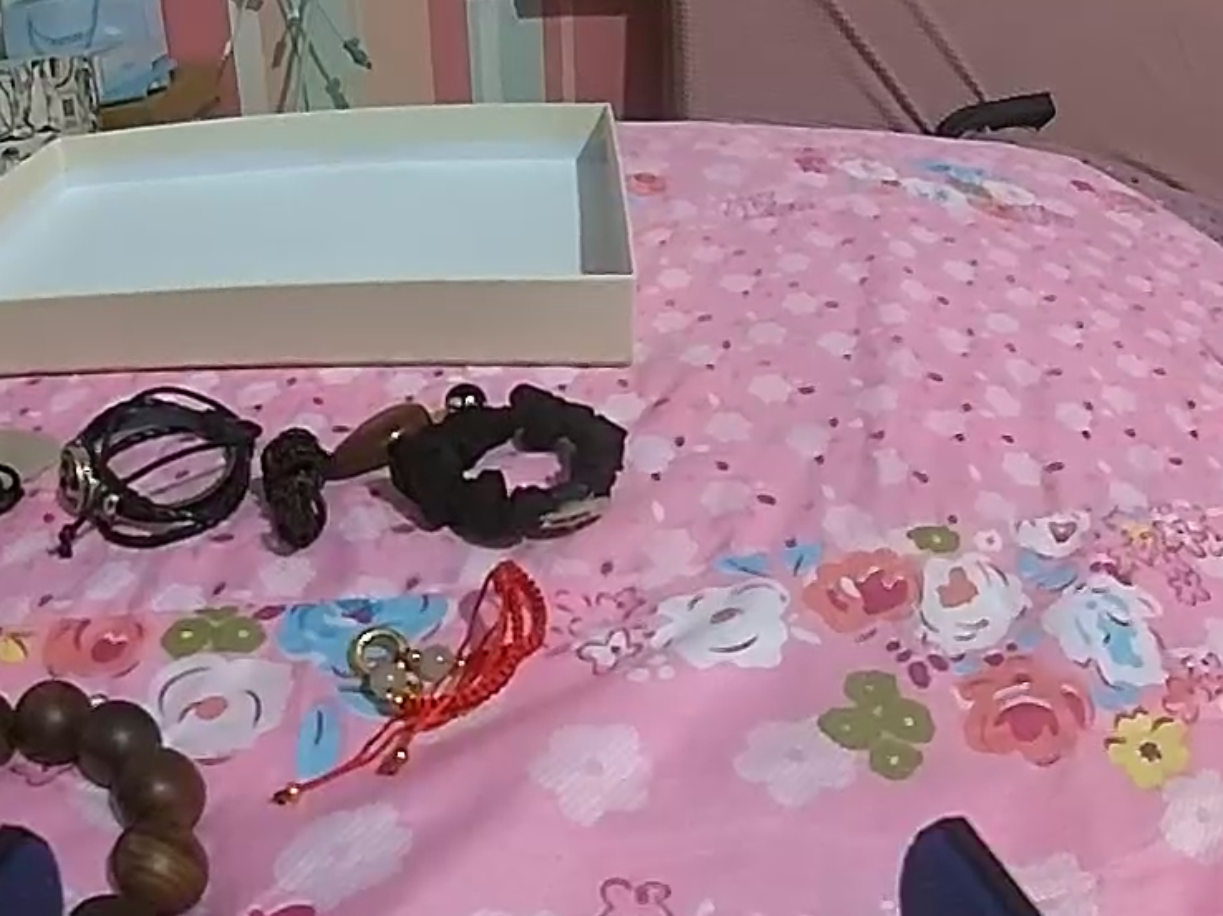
A gripper closing on the black scrunchie @ (431, 461) needs an opening of about 60 millimeters.
Seen from the camera, of the white tray and the black scrunchie @ (431, 461) the further one is the white tray.
